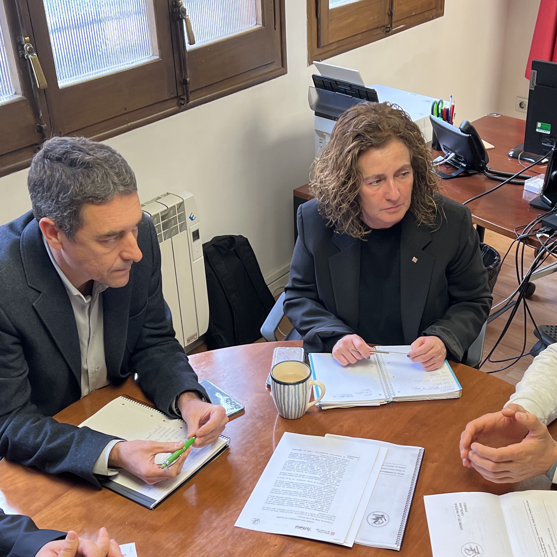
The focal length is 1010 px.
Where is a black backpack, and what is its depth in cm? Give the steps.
Location: (234, 293)
Edges: (231, 235), (237, 343)
Size in pixels = √((237 - 231)² + (343 - 235)²) = 108 px
True size ≈ 32.4 cm
Depth = focal length × true size / size in pixels = 1010 × 32.4 / 108 = 303.0 cm
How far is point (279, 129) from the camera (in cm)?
319.0
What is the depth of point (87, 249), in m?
1.75
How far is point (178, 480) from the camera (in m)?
1.68
